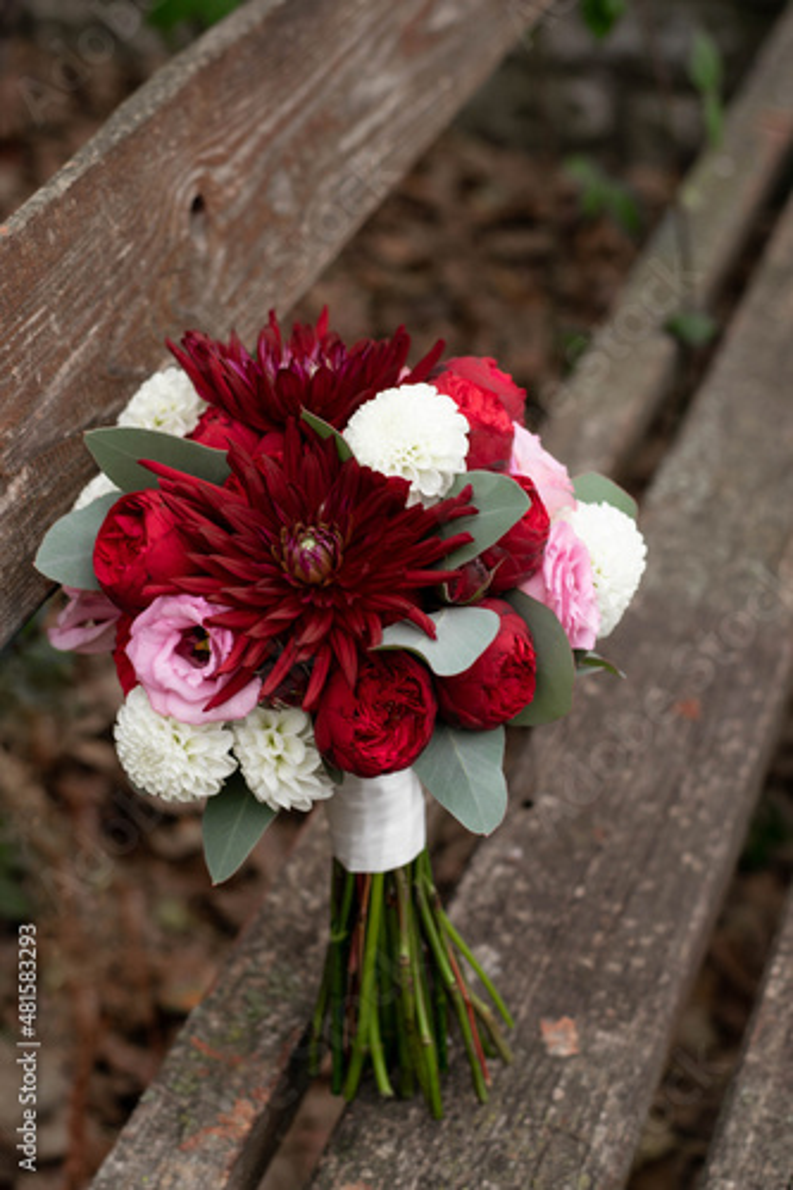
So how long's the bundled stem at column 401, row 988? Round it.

12 centimetres

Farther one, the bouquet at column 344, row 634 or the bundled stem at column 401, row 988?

the bundled stem

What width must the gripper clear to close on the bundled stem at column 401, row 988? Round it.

8 centimetres

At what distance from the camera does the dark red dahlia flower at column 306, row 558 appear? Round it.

75 centimetres

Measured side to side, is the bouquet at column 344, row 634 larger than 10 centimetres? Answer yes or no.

yes

